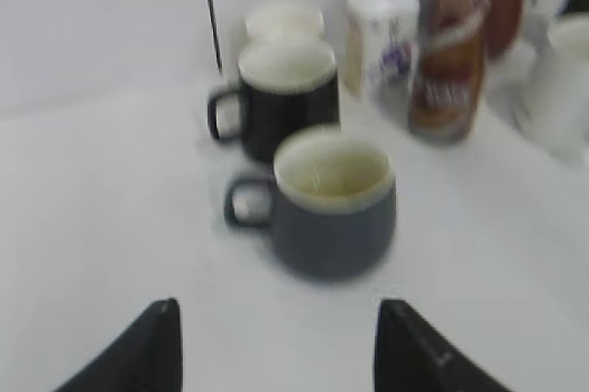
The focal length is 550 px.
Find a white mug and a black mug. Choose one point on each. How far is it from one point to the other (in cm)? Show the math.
White mug: at (570, 101), depth ≈ 44.8 cm
Black mug: at (286, 92), depth ≈ 42.6 cm
Gap across the image ≈ 22.9 cm
Depth gap = 44.8 - 42.6 = 2.2 cm
Straight-line distance = √(gap across the image² + depth gap²) = √(22.9² + 2.2²) = 23.0 cm
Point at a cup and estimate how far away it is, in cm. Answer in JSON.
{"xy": [331, 222], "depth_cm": 33.2}
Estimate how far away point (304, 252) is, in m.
0.361
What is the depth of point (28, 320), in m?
0.379
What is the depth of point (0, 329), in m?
0.376
